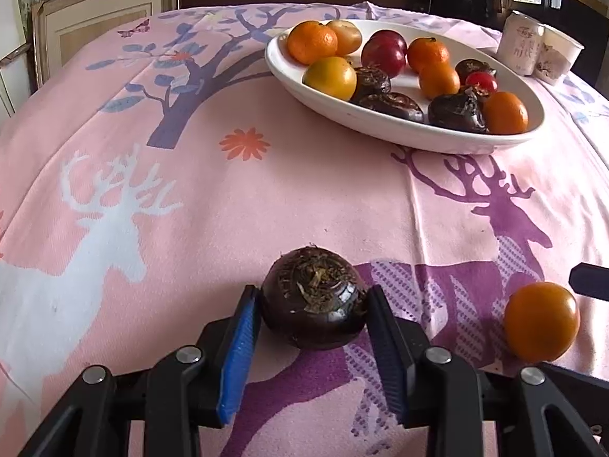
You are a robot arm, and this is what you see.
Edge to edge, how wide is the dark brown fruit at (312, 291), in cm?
About 3.6 cm.
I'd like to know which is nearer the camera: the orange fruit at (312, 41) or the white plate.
The white plate.
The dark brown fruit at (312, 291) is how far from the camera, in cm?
About 10.7 cm.
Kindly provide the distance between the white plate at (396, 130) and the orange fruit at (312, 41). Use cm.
About 14.1 cm.
